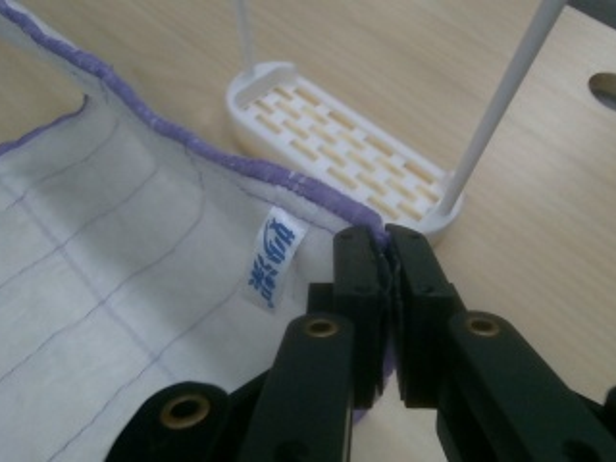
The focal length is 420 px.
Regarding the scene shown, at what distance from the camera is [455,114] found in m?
0.296

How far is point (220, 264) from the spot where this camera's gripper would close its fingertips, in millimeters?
143

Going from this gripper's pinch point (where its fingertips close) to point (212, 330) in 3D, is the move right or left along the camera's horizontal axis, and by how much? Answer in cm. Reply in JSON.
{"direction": "left", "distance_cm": 6.5}

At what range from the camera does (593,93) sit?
1.070 ft

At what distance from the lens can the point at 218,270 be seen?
237mm

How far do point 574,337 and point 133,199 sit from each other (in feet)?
0.870

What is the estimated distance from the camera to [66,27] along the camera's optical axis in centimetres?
33.4

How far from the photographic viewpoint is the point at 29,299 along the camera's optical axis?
0.228 metres

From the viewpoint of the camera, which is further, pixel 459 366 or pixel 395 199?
pixel 395 199

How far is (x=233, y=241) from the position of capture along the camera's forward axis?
0.245 metres

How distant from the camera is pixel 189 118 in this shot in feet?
0.959

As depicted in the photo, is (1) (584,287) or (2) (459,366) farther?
(1) (584,287)

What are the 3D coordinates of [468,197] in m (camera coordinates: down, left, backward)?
(-0.022, -0.103, -0.262)

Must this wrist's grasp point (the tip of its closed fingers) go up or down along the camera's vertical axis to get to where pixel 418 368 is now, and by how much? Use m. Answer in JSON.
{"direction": "down", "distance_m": 0.017}

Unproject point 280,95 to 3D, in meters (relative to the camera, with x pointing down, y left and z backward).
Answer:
(-0.092, 0.018, -0.286)

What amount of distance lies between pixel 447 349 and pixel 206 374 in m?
0.166

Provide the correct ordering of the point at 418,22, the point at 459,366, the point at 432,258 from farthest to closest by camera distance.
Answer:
the point at 418,22, the point at 432,258, the point at 459,366

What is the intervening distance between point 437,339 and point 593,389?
0.189 metres

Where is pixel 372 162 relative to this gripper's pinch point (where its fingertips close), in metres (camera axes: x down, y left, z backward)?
(-0.051, -0.024, -0.148)

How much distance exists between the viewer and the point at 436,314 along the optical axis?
7.5cm

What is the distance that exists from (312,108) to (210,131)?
2.77 inches

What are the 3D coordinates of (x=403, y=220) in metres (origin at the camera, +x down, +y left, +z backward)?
(-0.006, -0.055, -0.237)

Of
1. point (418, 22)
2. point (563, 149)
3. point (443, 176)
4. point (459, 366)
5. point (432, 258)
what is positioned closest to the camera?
point (459, 366)

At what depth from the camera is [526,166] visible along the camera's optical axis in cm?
27.5

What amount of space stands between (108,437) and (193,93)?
0.729 feet

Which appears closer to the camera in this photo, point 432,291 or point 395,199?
point 432,291

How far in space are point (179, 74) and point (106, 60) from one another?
5.6 cm
